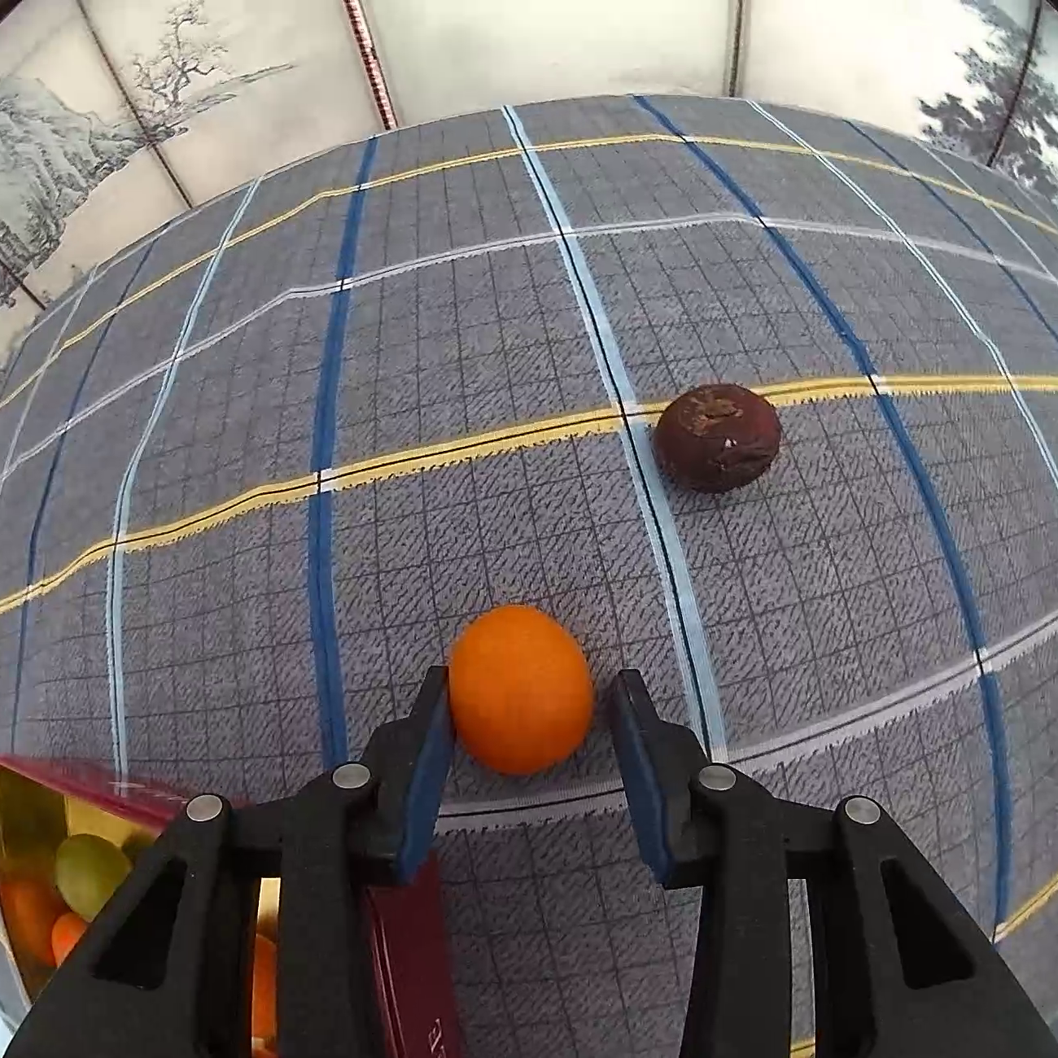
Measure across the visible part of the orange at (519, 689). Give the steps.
Actual size ≈ 3.8 cm
Edge pixels: (495, 608), (543, 770)
Size in pixels = √((543 − 495)² + (770 − 608)²) = 169 px
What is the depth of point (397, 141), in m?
0.263
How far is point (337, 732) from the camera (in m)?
0.129
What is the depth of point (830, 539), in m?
0.134
